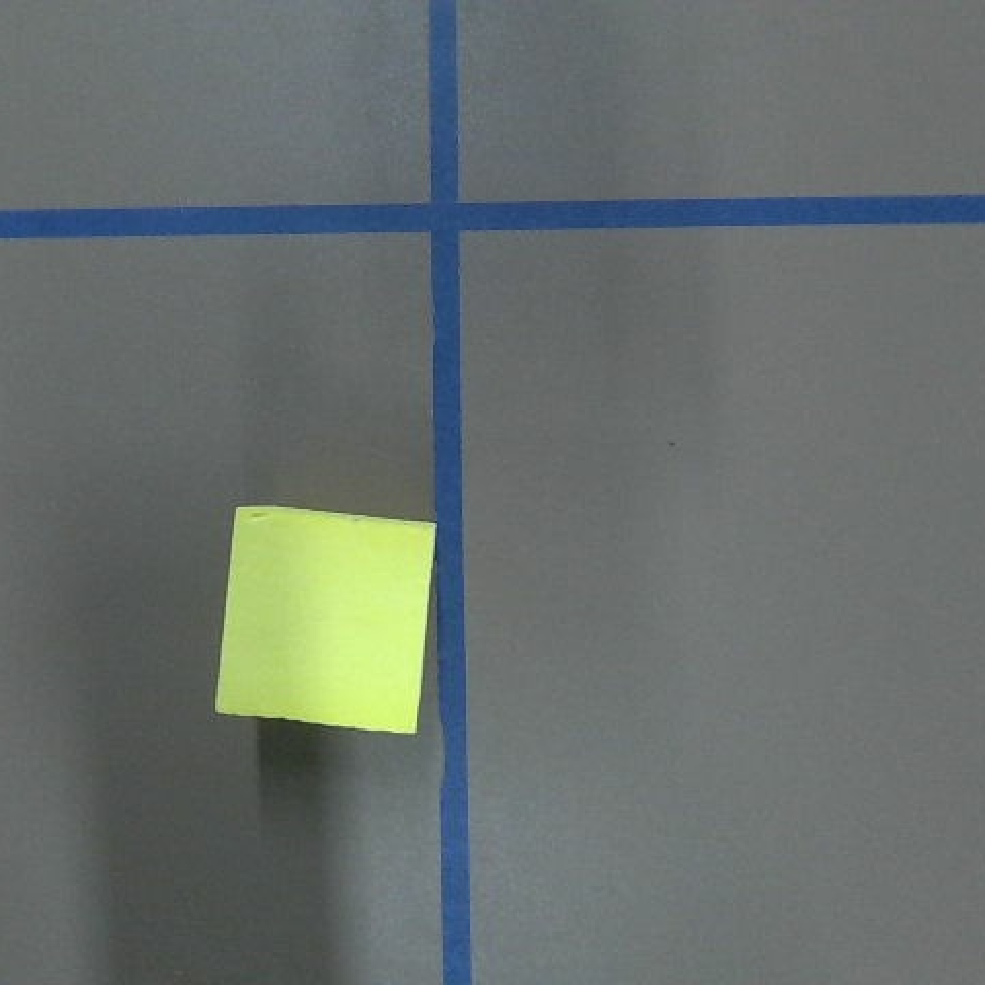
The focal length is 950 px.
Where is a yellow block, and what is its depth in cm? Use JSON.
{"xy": [325, 620], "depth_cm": 28.3}
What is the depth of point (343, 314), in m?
0.35
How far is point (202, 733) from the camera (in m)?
0.34
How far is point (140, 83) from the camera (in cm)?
34.7
